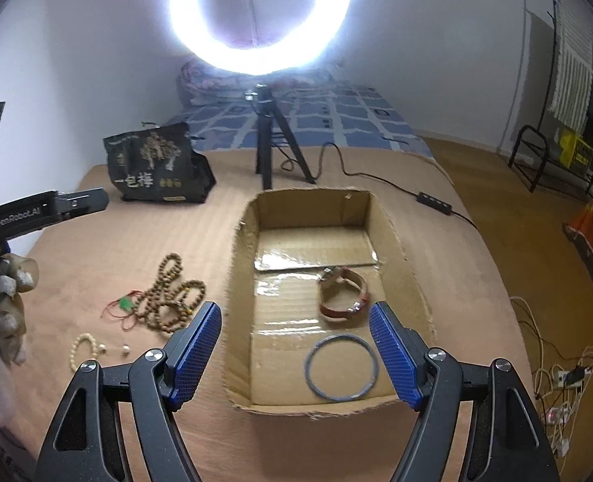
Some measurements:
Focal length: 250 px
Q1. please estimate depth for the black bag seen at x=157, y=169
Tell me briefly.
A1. The black bag seen at x=157, y=169 lies at roughly 15.5 inches from the camera.

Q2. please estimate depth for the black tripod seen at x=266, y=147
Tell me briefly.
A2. The black tripod seen at x=266, y=147 lies at roughly 14.4 inches from the camera.

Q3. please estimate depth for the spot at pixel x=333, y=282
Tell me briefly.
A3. The spot at pixel x=333, y=282 lies at roughly 10.9 inches from the camera.

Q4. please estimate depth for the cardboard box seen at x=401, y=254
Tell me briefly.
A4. The cardboard box seen at x=401, y=254 lies at roughly 9.8 inches from the camera.

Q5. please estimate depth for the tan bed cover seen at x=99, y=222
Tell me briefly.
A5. The tan bed cover seen at x=99, y=222 lies at roughly 15.8 inches from the camera.

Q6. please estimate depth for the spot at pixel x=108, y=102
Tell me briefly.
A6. The spot at pixel x=108, y=102 lies at roughly 21.8 inches from the camera.

